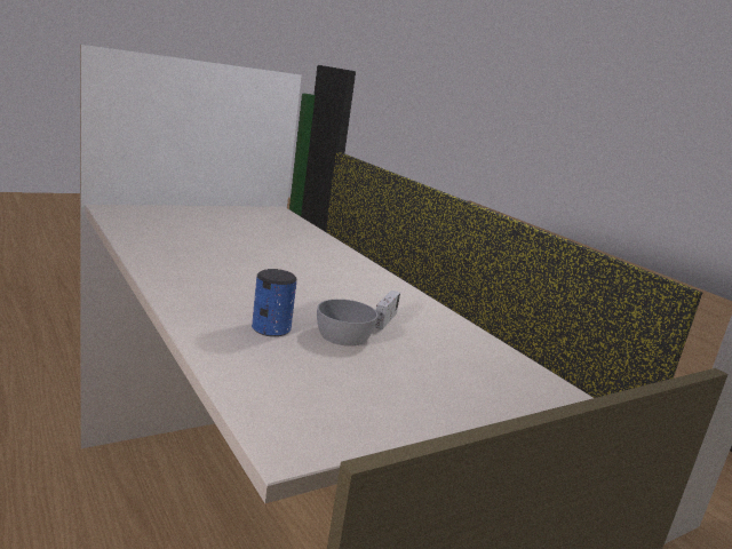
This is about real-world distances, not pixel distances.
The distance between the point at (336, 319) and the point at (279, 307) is 0.151 metres.
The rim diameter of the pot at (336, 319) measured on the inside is 0.111 metres.
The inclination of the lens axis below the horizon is 18 degrees.
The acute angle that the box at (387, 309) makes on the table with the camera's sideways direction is 71 degrees.
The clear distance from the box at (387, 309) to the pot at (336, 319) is 0.024 metres.
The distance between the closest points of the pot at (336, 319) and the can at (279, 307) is 0.044 metres.
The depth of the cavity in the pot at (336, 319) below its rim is 0.050 metres.
